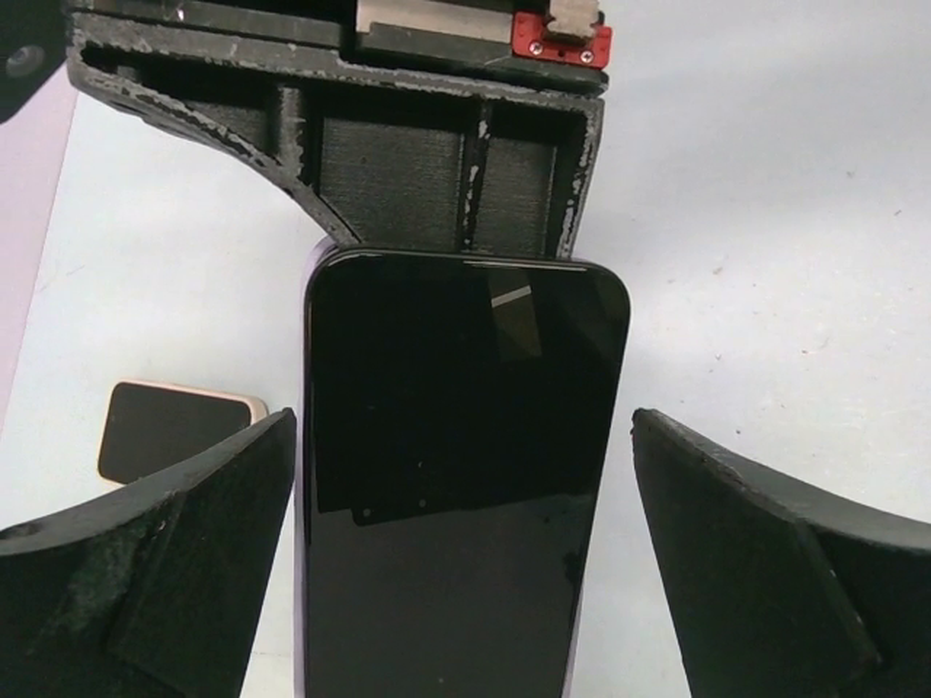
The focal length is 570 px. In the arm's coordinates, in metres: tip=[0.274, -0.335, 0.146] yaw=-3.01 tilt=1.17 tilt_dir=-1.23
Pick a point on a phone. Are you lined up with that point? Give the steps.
Phone: at (460, 381)
Where the gripper would land if it went straight down: (463, 421)
Error right in the picture ≈ 0.012 m
Error up in the picture ≈ 0.005 m
Picture right, in the arm's axes = (cos(yaw), sin(yaw)) = (cos(-3.01), sin(-3.01)) = (-0.991, -0.131)
Picture up, in the arm's axes = (-sin(yaw), cos(yaw)) = (0.131, -0.991)
Move = error right × picture right + error up × picture up = 0.012 × (-0.991, -0.131) + 0.005 × (0.131, -0.991) = (-0.011, -0.007) m
Goal = tip + move = (0.274, -0.335) + (-0.011, -0.007) = (0.263, -0.342) m
Distance to move = √((-0.011)² + (-0.007)²) = 0.013 m
Lined up (within 0.02 m)? 0.013 < 0.02, so yes
